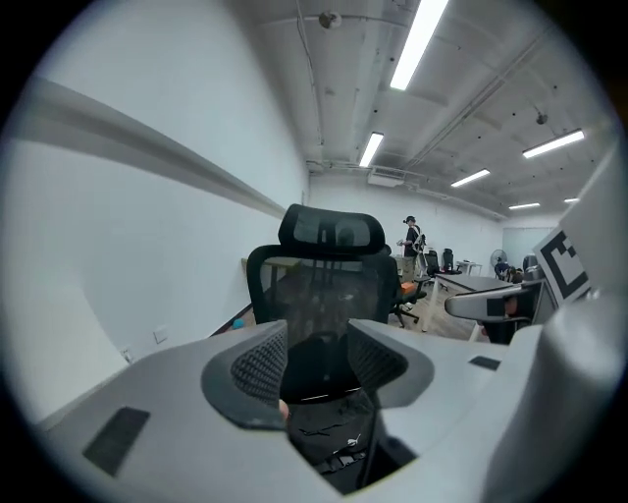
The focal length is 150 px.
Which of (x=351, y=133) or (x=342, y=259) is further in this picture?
(x=351, y=133)

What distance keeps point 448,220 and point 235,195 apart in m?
5.788

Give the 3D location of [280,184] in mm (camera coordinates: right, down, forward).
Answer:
(-508, -984, 2104)

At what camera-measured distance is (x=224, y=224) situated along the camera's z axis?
1212 millimetres

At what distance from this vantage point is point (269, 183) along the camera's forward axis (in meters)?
1.751

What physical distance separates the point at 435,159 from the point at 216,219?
4.768 metres

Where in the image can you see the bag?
(334, 439)

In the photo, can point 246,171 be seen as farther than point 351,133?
No

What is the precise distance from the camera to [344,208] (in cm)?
419.5

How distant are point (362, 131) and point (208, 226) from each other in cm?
314.1

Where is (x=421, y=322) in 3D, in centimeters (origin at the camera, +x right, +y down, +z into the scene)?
(149.5, 102.3, 166.7)

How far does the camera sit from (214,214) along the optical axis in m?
1.071

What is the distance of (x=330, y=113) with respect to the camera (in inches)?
81.17

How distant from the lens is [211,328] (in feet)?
3.548

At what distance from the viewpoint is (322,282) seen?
0.445m

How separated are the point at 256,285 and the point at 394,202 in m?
4.693

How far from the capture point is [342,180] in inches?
163.56

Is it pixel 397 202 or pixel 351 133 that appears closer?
pixel 351 133
